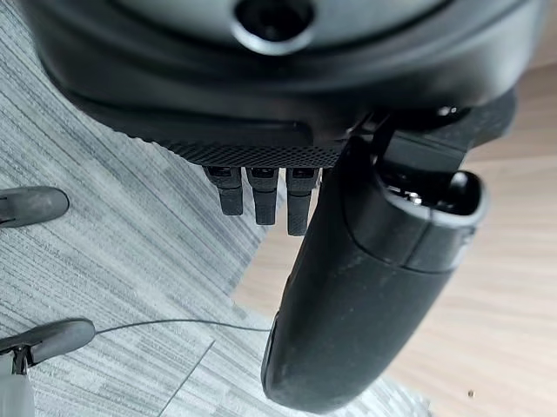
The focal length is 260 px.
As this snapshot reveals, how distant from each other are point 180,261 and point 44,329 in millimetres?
281

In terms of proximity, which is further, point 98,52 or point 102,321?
point 102,321

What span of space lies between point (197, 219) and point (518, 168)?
0.680 m

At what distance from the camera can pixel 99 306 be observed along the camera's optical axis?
0.580 m

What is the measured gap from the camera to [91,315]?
572mm

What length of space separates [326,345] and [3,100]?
692mm

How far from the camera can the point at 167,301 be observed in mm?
673

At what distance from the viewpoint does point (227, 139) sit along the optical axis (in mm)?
67

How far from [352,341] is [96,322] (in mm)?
707

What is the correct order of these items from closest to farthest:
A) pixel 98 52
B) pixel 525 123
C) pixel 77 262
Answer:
1. pixel 98 52
2. pixel 525 123
3. pixel 77 262

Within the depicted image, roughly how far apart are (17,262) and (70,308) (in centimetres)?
13.0

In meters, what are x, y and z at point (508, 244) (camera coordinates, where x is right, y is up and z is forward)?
(0.306, -0.036, 0.374)

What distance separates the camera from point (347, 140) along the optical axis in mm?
67

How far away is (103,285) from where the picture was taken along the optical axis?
0.581 meters

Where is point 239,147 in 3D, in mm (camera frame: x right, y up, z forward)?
(-15, 21, 79)

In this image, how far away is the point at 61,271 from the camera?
53.2 cm

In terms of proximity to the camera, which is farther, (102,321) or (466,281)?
(102,321)

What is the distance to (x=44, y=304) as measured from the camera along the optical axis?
1.705ft

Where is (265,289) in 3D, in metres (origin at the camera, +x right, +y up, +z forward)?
(-0.058, -0.163, 0.608)

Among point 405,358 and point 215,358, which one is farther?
point 215,358

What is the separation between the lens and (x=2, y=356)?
45.9cm

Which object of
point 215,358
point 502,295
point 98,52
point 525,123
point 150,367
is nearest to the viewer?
point 98,52

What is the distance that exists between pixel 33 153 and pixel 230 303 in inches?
22.34
